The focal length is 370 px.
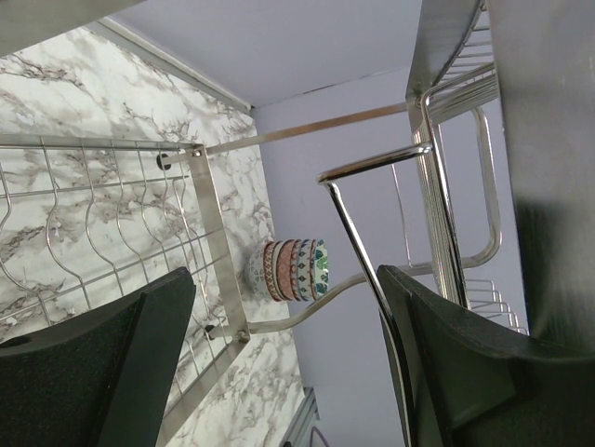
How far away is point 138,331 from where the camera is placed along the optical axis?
98 mm

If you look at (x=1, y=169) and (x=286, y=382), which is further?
(x=286, y=382)

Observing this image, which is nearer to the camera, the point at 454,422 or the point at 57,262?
the point at 454,422

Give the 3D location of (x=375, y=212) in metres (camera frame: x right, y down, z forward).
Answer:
(0.178, -0.038, 0.878)

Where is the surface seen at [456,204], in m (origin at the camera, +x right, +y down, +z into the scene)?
(0.356, -0.055, 0.829)

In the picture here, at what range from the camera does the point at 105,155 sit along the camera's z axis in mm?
415

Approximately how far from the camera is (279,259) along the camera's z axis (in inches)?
25.80

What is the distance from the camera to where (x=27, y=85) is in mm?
336

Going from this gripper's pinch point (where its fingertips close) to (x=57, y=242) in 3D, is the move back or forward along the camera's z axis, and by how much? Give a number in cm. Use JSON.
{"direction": "forward", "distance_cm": 19.1}

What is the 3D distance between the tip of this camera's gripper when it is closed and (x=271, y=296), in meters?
0.540

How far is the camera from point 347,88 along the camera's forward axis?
880 millimetres

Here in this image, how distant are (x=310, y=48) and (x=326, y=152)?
0.887 ft

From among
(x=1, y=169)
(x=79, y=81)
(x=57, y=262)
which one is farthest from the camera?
(x=79, y=81)

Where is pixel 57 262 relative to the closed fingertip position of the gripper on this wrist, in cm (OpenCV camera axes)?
(-22.0, 1.3, 18.6)

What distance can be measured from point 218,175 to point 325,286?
287 millimetres

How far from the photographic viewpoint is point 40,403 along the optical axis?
61mm

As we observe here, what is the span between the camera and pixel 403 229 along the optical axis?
858 millimetres

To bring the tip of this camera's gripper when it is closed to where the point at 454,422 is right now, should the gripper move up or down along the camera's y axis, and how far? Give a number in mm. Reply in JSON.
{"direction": "down", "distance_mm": 23}

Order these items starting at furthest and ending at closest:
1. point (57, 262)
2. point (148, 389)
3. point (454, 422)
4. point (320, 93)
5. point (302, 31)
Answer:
point (320, 93) → point (302, 31) → point (57, 262) → point (148, 389) → point (454, 422)

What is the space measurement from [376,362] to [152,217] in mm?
667

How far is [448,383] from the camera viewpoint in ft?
0.259

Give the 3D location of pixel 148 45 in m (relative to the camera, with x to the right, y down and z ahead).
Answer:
(-0.223, -0.267, 0.527)

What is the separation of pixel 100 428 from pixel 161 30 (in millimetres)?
576

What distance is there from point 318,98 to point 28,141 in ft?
2.250

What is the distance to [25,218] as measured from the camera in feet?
1.033

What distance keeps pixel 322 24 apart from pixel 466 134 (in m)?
0.420

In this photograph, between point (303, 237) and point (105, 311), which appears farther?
point (303, 237)
